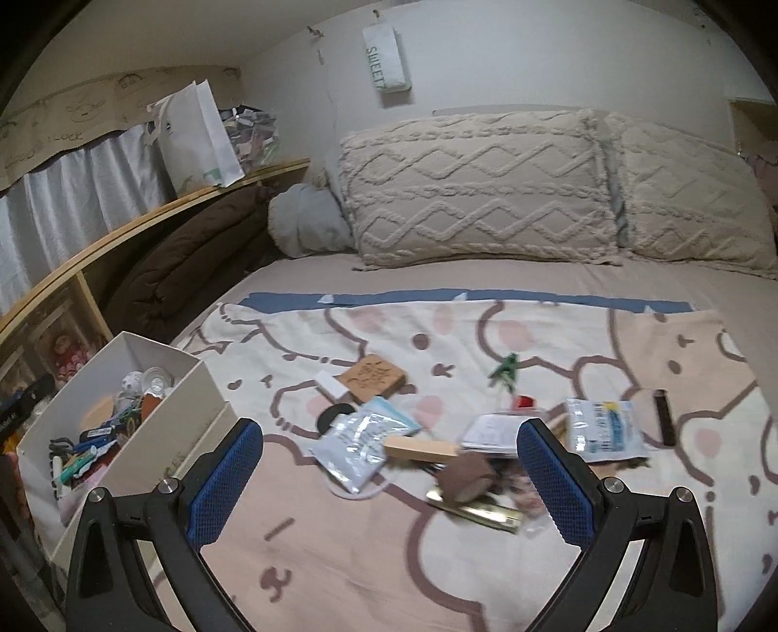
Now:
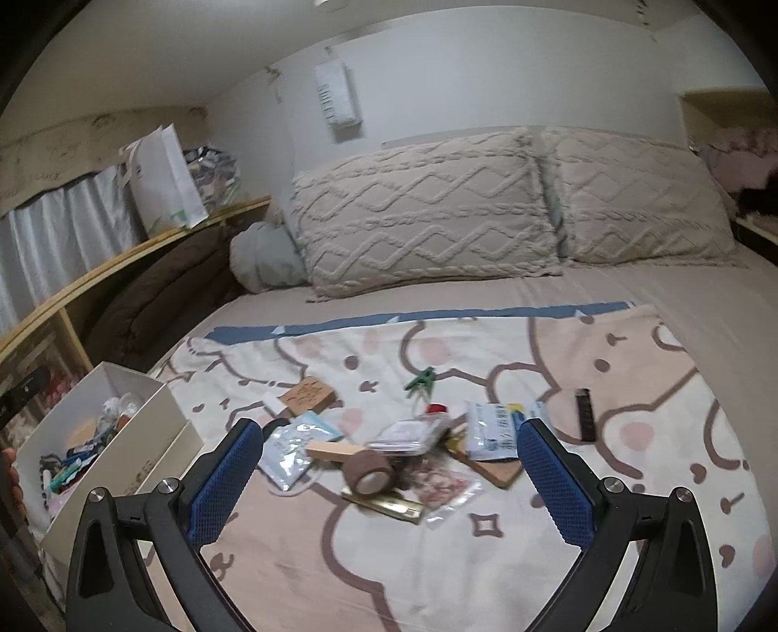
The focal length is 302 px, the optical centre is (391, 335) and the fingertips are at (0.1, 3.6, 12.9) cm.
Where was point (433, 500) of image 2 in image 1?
[534, 507]
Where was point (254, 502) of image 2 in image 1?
[313, 506]
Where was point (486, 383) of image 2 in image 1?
[572, 376]
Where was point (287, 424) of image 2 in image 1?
[352, 411]
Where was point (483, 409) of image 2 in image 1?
[582, 406]
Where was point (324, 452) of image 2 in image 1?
[408, 450]
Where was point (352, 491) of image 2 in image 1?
[443, 498]
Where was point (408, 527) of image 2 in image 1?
[506, 537]
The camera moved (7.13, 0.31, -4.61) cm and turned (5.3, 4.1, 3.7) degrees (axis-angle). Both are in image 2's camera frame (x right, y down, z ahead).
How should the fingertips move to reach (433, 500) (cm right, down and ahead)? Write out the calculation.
Match in image 1: (534, 507)
Lens distortion: too large to triangulate
Depth by eye ≈ 23.0 cm
Right of the camera ≈ 3.6 cm
Down from the camera ≈ 14.2 cm
Offset = (right, down, depth) − fingertips = (3.6, 14.2, 23.0) − (0.1, 3.6, 12.9) = (3.5, 10.6, 10.1) cm
Is that point where the fingertips would close? no
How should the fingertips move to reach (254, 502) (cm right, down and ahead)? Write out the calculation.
Match in image 1: (313, 506)
Lens distortion: too large to triangulate
Depth by eye ≈ 26.6 cm
Right of the camera ≈ -14.9 cm
Down from the camera ≈ 18.2 cm
Offset = (right, down, depth) − fingertips = (-14.9, 18.2, 26.6) − (0.1, 3.6, 12.9) = (-15.0, 14.6, 13.7) cm
Is that point where the fingertips would close? no
